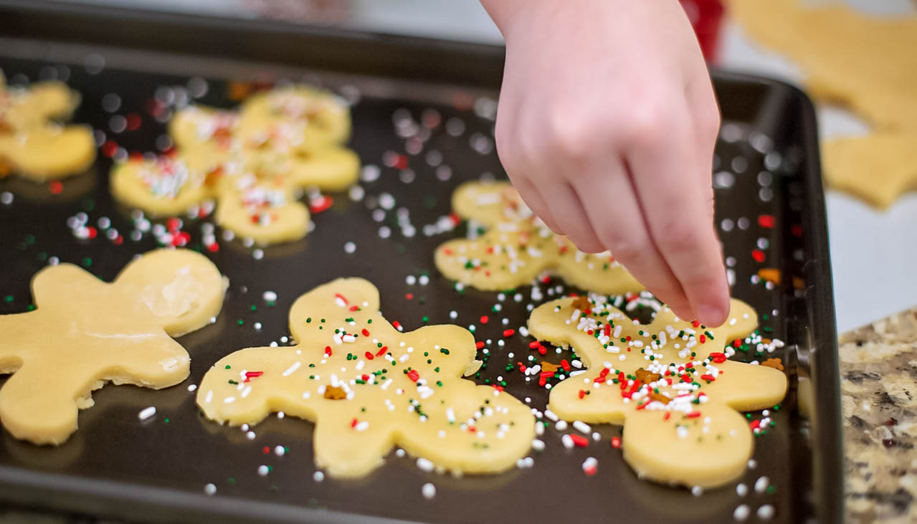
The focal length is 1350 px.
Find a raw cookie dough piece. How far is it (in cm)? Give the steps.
Pixel: (371, 388)
Edges: (227, 355), (533, 424)
Span in pixels = sqrt((533 - 227)^2 + (424 - 355)^2) = 314 px
Real span ≈ 8.5 cm
Distance from the camera = focal length * real span / span in pixels = 1350 * 8.5 / 314 = 36.5 cm
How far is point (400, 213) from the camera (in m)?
0.44
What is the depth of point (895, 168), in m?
0.47
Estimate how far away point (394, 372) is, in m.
0.37
